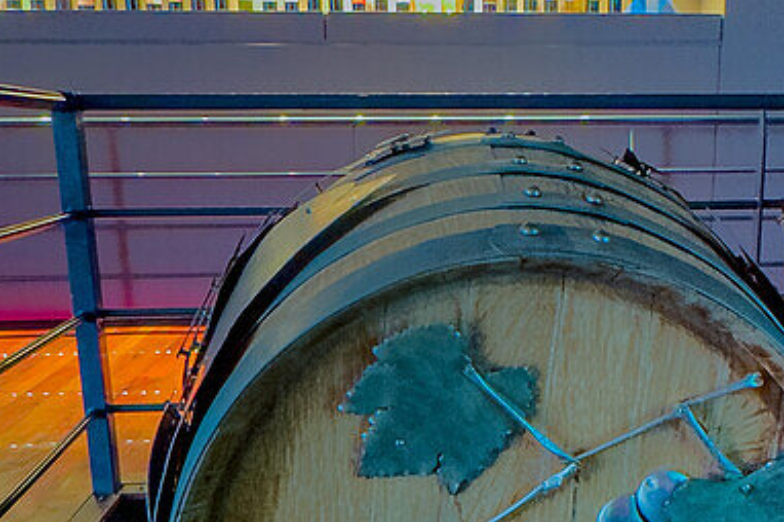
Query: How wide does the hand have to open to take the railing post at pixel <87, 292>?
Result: ~5 cm
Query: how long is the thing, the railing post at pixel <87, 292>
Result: ~79 cm
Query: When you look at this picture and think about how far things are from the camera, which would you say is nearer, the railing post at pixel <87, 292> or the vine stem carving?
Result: The vine stem carving
